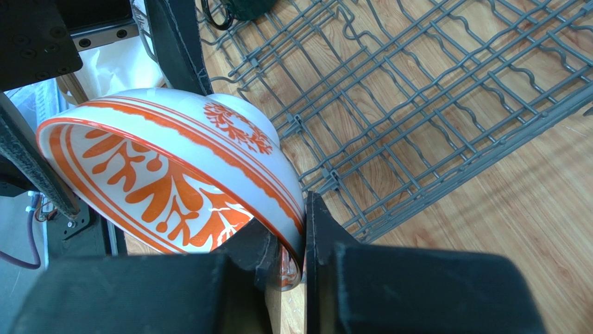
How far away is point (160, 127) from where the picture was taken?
0.284 feet

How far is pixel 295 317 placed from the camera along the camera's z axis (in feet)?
1.016

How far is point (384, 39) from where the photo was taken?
0.343 metres

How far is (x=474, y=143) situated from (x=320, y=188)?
15.5cm

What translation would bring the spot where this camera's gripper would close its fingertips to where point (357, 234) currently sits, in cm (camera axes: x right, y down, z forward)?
(6.7, 5.3, 15.4)

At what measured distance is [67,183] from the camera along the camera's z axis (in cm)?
13.2

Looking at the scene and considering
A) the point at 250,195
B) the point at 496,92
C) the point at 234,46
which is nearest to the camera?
the point at 250,195

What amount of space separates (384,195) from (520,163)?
4.78 inches

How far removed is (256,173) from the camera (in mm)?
94

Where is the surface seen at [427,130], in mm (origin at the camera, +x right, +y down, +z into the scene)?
(136, -36, 300)

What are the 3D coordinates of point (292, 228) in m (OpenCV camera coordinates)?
(0.000, 0.020, 0.098)

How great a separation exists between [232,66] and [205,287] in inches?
16.53

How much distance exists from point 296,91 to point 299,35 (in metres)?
0.080

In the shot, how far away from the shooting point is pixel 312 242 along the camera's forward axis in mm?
85

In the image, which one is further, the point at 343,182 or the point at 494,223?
the point at 343,182

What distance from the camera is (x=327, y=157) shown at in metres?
0.326

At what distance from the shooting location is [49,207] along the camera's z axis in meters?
0.500

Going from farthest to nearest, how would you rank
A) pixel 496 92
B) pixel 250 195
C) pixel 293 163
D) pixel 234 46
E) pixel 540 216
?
pixel 234 46
pixel 293 163
pixel 496 92
pixel 540 216
pixel 250 195

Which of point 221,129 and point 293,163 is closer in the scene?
point 221,129

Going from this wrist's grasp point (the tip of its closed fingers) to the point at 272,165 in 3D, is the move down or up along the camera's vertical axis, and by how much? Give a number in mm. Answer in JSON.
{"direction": "up", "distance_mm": 17}

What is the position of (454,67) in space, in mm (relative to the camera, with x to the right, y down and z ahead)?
(164, -99, 301)

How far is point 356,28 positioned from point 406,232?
0.243m

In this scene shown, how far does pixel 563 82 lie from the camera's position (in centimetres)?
26.3

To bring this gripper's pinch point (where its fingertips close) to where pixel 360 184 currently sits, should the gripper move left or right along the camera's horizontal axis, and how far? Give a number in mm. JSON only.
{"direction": "right", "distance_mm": 71}

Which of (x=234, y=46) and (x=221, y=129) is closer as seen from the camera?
(x=221, y=129)

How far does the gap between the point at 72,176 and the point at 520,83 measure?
0.354 m

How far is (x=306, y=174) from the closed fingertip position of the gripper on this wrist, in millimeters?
188
